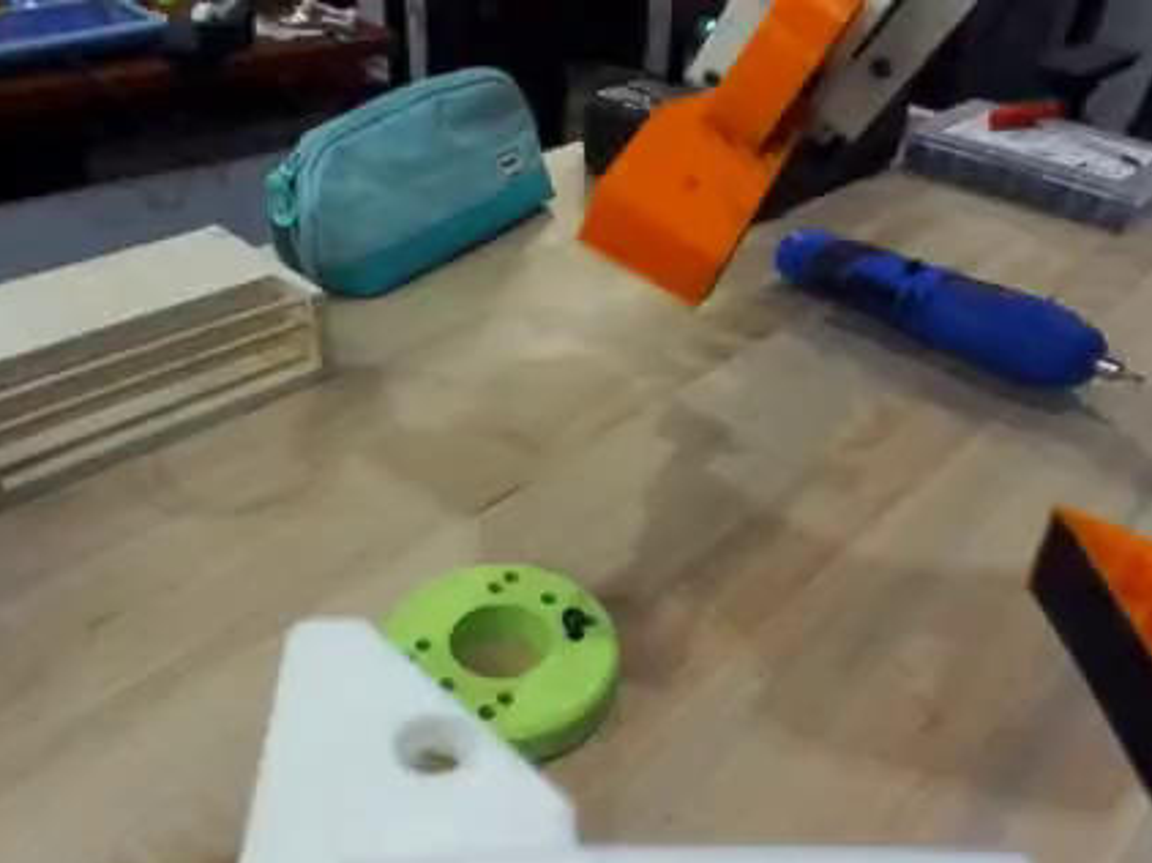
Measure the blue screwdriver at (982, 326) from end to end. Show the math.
True span ≈ 22.1 cm
Edges: (776, 263), (1138, 375)
Span in pixels = sqrt((1138 - 776)^2 + (375 - 263)^2) = 379 px
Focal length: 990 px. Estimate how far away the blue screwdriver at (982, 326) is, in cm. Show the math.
Depth = focal length * true span / span in pixels = 990 * 22.1 / 379 = 57.7 cm
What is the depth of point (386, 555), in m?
0.433
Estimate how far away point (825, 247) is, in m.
0.626
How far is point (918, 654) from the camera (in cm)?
39.9
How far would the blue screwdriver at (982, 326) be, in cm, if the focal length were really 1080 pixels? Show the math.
Depth = focal length * true span / span in pixels = 1080 * 22.1 / 379 = 63.0 cm
